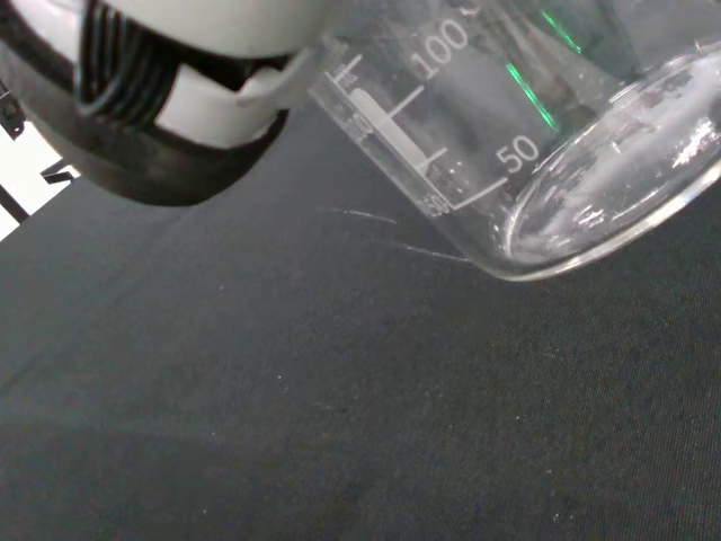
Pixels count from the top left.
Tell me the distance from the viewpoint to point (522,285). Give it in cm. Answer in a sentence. Along the camera's viewing axis, point (522,285) is 24.1 centimetres out.
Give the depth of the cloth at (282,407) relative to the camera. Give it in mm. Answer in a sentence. The estimated depth of the cloth at (282,407) from the camera is 246 millimetres.
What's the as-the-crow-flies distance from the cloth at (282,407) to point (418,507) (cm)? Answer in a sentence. The actual distance between the cloth at (282,407) and point (418,507) is close to 7.5 centimetres.
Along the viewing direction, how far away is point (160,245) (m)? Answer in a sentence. Point (160,245) has a depth from the camera of 0.420 metres.
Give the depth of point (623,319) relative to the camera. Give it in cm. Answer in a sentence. Looking through the camera, point (623,319) is about 20.8 centimetres away.
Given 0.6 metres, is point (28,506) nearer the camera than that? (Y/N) Y
